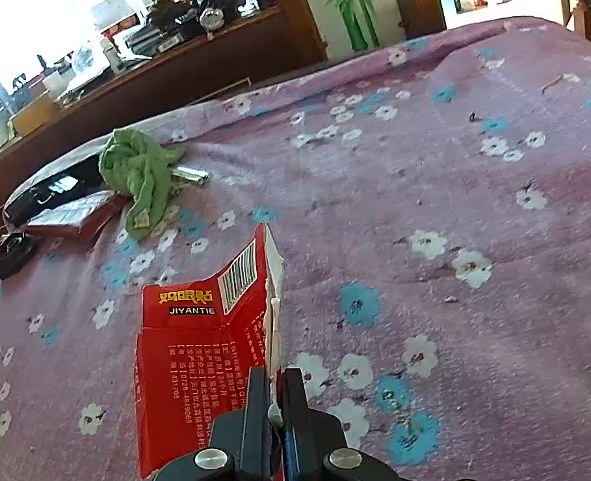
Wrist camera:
The nearer to the camera, of the surface at (225,442) and the flattened red carton at (202,346), is the surface at (225,442).
The camera sees the surface at (2,27) at a depth of 678 mm.
The surface at (197,81) lies at roughly 674 mm from the camera.
The surface at (32,82) lies at roughly 726 mm from the camera.
From the lens, the surface at (310,31) is about 668 mm away.
